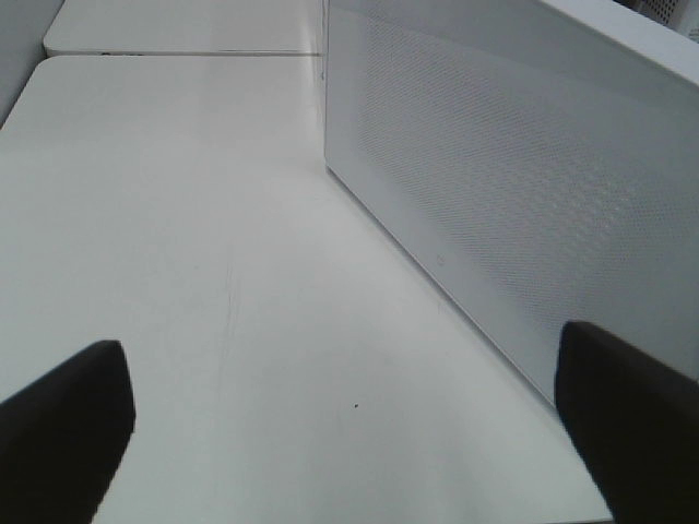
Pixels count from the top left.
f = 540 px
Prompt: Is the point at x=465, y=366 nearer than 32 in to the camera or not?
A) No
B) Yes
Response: B

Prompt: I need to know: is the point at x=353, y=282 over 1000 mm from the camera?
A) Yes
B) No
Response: B

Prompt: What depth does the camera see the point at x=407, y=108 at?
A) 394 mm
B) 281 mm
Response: A

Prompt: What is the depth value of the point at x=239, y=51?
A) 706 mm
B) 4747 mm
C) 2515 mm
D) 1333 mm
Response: A

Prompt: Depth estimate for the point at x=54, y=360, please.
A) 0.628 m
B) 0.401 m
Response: B

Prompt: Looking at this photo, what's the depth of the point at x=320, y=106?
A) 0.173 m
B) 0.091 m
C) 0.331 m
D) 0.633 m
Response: D

